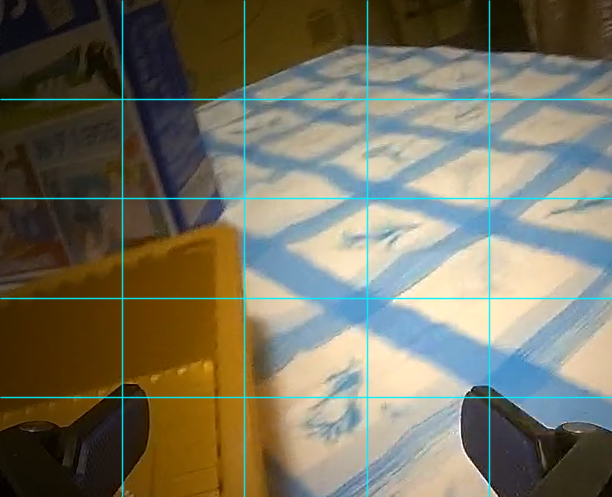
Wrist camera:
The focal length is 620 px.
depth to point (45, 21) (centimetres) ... 39.4
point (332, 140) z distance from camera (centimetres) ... 63.1
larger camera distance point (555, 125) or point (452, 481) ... point (555, 125)
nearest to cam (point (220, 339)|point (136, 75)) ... point (220, 339)
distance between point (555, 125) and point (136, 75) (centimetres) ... 36.6
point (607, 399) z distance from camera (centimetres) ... 24.1
